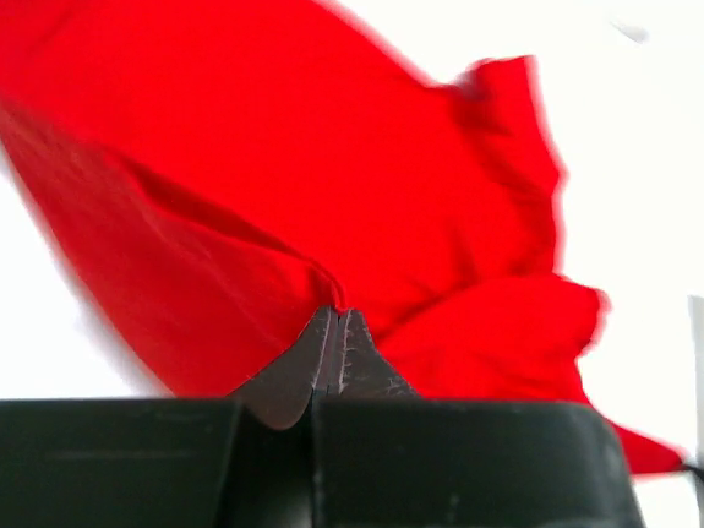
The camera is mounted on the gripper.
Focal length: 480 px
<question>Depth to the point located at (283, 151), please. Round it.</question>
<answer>Approx. 14 inches.</answer>
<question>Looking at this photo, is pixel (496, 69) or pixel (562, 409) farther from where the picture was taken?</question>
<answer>Pixel (496, 69).</answer>
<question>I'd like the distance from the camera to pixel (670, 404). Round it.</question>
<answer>Approx. 25 inches.</answer>
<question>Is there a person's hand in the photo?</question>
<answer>No, there is no hand to be seen.</answer>
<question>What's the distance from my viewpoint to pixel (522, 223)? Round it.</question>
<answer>Approx. 19 inches.</answer>
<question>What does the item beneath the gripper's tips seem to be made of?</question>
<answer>It seems to be made of soft fabric.</answer>
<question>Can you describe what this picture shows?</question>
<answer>A large piece of bright red material with folds and creases lies across a white surface. A dark gripper comes in from the bottom of the picture, with its pointed tips together near the middle. A small part of something grey and dark shows at the right edge.</answer>
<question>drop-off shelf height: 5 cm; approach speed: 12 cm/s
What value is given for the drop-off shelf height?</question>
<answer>The drop-off shelf height is given as 5 cm.</answer>
